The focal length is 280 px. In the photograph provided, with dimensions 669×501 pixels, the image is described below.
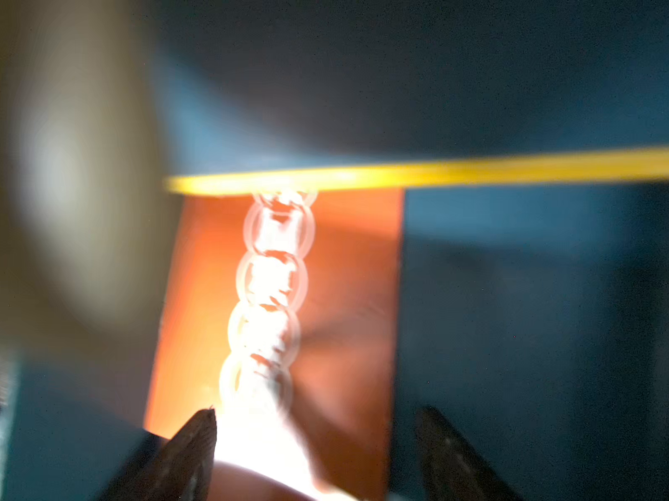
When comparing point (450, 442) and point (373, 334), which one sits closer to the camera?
point (450, 442)

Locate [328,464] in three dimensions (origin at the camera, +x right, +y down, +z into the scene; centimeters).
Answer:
(-0.3, 7.4, 10.3)

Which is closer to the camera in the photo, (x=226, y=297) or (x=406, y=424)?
(x=406, y=424)

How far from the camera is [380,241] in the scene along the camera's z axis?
11.3cm

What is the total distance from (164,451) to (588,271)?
0.133 meters

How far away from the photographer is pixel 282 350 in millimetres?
113

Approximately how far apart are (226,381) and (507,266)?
0.115 meters

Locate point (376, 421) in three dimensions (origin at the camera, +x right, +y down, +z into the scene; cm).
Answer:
(1.5, 5.8, 10.2)

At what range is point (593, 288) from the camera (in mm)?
95

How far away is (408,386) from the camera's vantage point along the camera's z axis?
102mm

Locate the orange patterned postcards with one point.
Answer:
(345, 277)

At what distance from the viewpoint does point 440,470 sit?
0.077 metres

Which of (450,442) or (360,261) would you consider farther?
(360,261)

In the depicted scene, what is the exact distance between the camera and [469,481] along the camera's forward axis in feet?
0.210

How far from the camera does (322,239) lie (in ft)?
0.388

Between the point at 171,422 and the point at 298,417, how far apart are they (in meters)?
0.061

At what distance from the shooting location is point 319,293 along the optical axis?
11.4cm

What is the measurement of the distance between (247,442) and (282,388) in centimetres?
2.5
